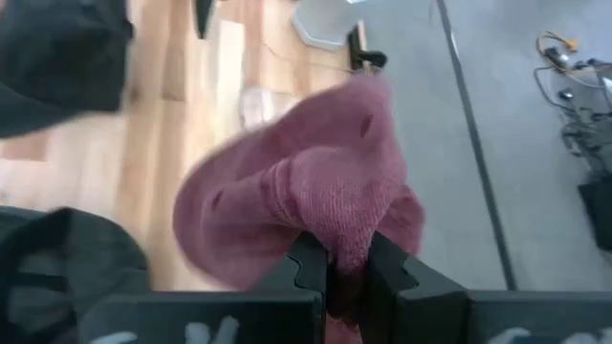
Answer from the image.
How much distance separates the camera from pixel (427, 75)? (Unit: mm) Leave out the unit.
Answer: 2133
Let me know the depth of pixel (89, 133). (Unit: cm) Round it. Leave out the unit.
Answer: 44
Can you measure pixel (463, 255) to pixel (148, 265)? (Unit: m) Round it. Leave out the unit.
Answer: 1.79
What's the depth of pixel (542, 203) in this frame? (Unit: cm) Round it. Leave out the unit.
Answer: 215
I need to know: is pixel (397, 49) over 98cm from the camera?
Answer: yep
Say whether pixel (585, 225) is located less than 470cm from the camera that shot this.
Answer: yep
